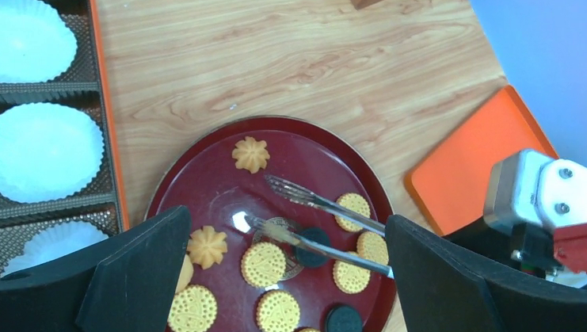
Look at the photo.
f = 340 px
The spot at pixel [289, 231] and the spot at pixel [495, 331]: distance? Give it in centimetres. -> approx. 33.1 centimetres
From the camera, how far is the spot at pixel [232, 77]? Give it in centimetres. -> approx. 41.7 centimetres
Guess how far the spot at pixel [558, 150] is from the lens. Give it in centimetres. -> approx. 68.7 centimetres
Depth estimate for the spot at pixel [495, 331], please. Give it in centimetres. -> approx. 6.9 centimetres
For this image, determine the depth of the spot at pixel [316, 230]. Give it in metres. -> approx. 0.399 metres
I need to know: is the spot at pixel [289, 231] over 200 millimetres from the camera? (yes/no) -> yes
